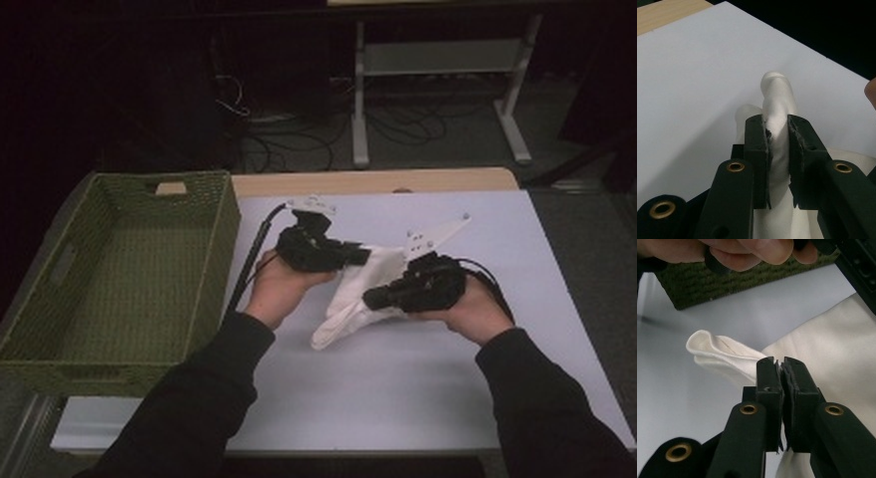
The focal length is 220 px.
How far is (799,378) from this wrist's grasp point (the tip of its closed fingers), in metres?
0.030

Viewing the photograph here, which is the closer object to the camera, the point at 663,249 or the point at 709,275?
the point at 663,249

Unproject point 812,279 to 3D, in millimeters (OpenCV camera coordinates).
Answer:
(86, -121, 328)

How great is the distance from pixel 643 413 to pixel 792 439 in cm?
21.4

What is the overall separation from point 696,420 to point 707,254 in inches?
6.15

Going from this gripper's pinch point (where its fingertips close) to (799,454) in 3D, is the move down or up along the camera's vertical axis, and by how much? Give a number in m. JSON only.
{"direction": "down", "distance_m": 0.029}

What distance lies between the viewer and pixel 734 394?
0.231 metres

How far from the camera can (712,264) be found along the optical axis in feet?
0.546

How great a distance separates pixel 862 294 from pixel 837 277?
268 millimetres

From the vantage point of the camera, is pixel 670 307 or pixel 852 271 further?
pixel 670 307

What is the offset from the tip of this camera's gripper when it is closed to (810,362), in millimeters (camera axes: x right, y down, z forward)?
(18, -4, -3)

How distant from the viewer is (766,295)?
0.325 meters

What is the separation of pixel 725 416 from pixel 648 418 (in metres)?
0.087

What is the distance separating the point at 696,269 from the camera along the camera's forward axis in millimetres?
298

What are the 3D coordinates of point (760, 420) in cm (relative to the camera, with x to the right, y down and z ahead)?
(0.1, 1.8, 6.4)

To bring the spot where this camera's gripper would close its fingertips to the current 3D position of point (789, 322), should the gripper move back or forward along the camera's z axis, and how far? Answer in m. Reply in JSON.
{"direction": "forward", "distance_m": 0.169}

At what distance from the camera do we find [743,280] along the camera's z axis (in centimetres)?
32.6

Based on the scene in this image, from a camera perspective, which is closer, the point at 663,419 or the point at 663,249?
the point at 663,249

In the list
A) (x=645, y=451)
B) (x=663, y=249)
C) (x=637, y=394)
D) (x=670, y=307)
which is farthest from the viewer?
(x=670, y=307)

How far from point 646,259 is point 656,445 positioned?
17.3 cm

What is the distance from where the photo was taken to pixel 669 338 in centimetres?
30.7

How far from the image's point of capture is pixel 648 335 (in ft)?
1.046

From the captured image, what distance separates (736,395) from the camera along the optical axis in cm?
23.0

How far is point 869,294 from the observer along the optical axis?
0.076 metres

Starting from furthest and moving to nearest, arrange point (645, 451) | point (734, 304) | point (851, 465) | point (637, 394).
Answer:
point (734, 304), point (637, 394), point (645, 451), point (851, 465)

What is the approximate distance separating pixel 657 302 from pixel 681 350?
134mm

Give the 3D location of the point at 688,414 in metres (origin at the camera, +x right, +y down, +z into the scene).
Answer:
(-0.072, 0.059, 0.228)
